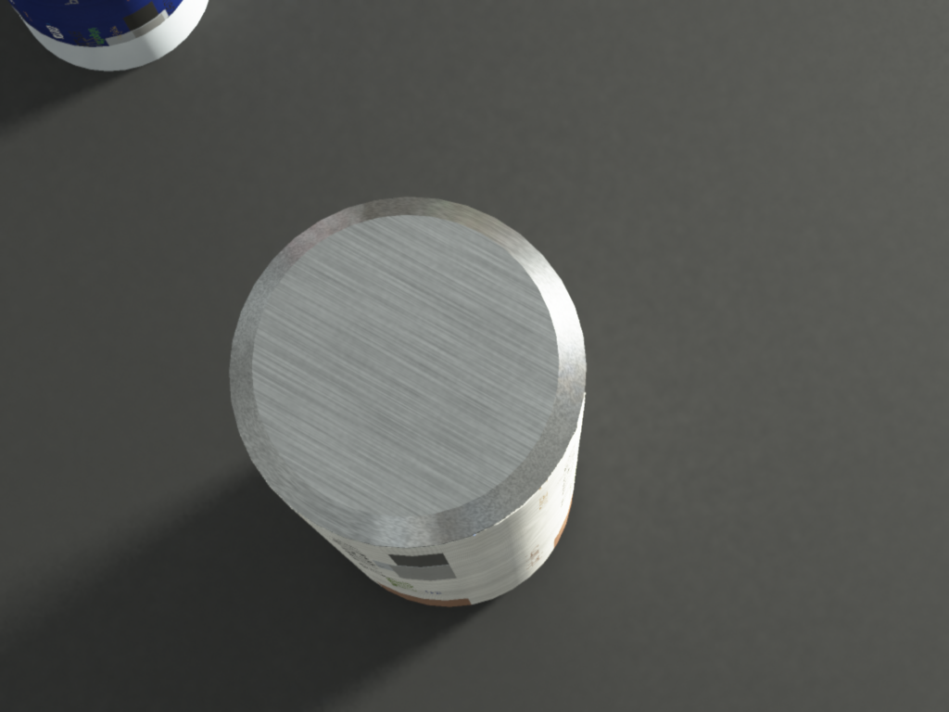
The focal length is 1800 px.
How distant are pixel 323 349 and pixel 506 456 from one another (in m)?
0.031

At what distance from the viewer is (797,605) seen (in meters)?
0.386

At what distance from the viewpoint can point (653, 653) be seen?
385 mm

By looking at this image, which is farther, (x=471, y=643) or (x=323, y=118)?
(x=323, y=118)

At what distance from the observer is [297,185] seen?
16.10 inches

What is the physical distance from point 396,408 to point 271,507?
13.9 centimetres

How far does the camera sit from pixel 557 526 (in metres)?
0.349

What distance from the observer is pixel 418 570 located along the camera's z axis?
29.8cm

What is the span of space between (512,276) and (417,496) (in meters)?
0.035

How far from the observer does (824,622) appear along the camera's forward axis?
385 millimetres

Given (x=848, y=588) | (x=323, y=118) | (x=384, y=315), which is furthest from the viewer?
(x=323, y=118)

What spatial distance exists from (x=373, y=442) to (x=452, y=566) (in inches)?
1.71

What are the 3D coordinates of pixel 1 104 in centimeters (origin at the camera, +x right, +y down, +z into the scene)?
(-10.9, -5.8, 41.5)

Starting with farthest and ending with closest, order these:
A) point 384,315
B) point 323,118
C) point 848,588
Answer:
point 323,118 > point 848,588 > point 384,315

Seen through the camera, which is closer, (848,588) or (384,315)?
(384,315)

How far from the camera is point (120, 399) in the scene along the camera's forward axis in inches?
15.76

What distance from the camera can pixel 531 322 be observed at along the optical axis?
0.863 ft

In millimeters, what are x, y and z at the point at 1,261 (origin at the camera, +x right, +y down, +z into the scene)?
(-107, -21, 408)

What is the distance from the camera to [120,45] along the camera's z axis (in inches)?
15.86

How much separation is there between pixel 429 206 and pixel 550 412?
0.120 ft

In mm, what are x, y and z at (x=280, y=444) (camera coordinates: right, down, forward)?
(-28, 13, 261)

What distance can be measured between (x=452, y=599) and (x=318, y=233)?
11.8cm

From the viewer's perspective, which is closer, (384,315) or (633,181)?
(384,315)
